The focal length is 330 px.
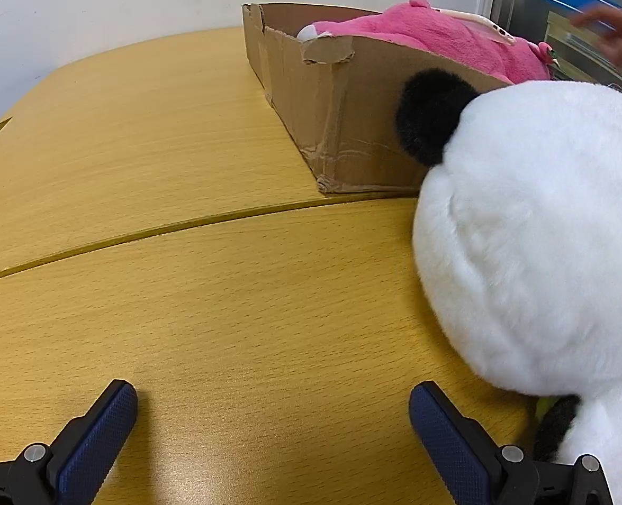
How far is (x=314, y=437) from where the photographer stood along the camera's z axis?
10.0cm

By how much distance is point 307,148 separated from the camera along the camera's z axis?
0.202 meters

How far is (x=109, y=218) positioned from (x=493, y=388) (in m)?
0.219

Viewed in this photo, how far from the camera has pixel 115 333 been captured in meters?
0.117

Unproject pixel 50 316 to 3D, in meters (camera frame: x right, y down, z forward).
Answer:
(-0.124, 0.027, 0.117)

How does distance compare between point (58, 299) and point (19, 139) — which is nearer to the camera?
point (58, 299)

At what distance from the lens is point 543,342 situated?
0.234ft

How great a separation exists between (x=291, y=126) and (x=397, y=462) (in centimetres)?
21.8

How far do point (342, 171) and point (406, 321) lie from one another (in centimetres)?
9.3

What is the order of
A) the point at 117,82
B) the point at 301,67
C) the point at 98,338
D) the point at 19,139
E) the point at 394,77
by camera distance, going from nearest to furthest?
the point at 98,338
the point at 394,77
the point at 301,67
the point at 19,139
the point at 117,82

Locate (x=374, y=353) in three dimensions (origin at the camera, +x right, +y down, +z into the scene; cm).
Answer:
(2.6, 4.0, 12.5)

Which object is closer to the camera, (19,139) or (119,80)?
(19,139)

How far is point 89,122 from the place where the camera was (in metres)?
0.260

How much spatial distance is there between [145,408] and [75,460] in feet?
0.159

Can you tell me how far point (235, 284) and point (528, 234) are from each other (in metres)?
0.116

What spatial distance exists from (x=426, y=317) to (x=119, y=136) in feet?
0.890

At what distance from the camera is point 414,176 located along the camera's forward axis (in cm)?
19.9

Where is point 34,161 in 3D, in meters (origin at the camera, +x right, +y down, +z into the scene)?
(-0.251, -0.096, 0.213)

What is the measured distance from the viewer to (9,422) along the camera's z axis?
0.256 ft

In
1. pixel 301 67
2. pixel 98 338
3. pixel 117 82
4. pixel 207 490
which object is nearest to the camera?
pixel 207 490

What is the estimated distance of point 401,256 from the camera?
0.537 feet

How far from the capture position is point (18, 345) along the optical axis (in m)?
0.103
